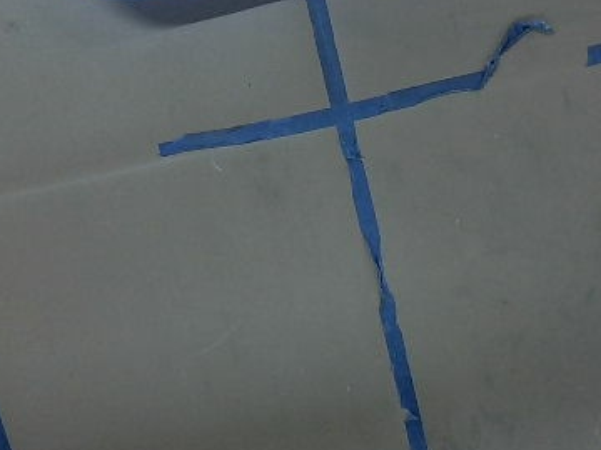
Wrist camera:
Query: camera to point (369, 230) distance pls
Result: 42.6 cm
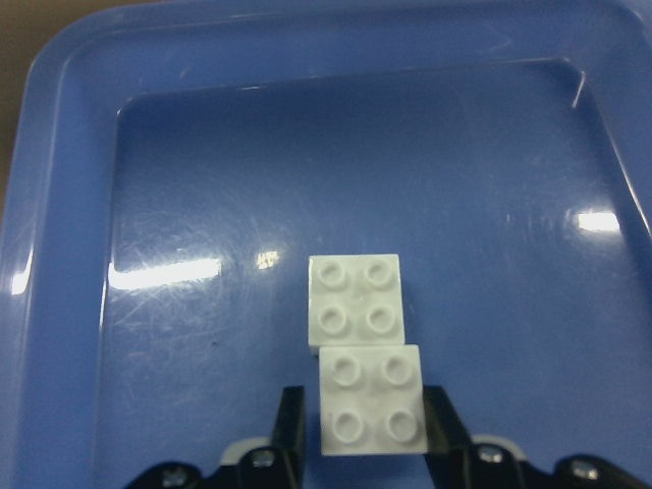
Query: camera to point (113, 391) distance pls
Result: 16.7 cm
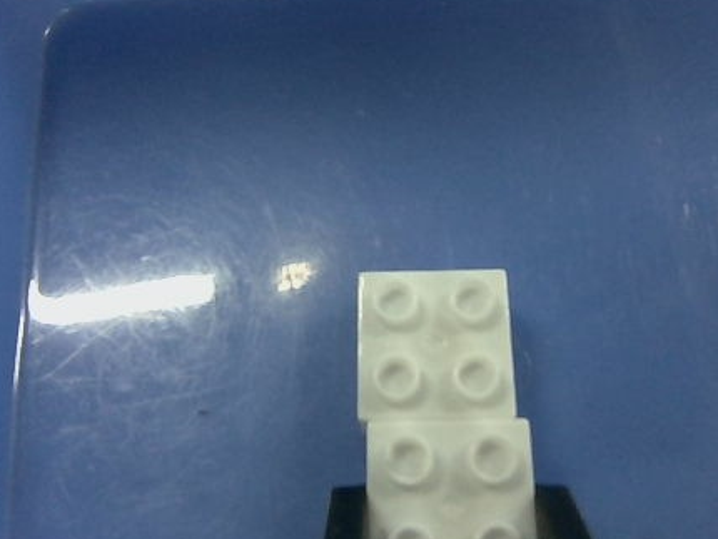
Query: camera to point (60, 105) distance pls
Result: 20.6 cm
